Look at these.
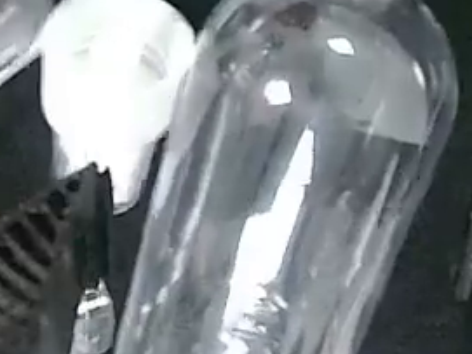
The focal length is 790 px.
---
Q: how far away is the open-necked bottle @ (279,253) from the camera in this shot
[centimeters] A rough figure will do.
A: 13 centimeters
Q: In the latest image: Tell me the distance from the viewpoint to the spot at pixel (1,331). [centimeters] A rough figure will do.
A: 10 centimeters
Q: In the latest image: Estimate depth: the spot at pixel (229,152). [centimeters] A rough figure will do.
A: 13 centimeters
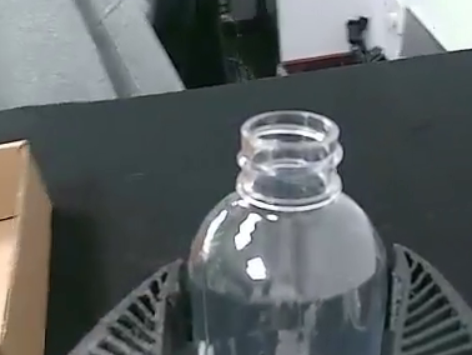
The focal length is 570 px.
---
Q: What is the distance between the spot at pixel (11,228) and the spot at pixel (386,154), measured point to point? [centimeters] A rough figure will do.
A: 24 centimeters
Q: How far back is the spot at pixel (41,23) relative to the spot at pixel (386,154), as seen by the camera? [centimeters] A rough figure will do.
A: 29 centimeters
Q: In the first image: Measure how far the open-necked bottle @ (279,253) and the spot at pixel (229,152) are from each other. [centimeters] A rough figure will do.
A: 2 centimeters
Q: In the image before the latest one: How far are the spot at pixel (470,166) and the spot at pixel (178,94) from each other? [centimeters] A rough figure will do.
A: 6 centimeters
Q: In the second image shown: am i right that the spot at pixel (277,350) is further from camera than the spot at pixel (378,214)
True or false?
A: False
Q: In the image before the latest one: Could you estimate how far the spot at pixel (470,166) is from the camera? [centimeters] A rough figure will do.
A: 15 centimeters
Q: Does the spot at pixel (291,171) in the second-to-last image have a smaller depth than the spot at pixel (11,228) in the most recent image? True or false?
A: True
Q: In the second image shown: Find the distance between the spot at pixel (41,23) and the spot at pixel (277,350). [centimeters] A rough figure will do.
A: 60 centimeters
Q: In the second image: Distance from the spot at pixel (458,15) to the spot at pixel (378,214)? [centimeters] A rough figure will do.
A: 86 centimeters
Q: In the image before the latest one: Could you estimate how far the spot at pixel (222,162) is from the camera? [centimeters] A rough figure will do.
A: 13 centimeters
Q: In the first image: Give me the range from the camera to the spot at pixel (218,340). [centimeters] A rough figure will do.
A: 14 centimeters
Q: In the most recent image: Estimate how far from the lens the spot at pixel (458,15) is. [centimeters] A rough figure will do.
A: 104 centimeters
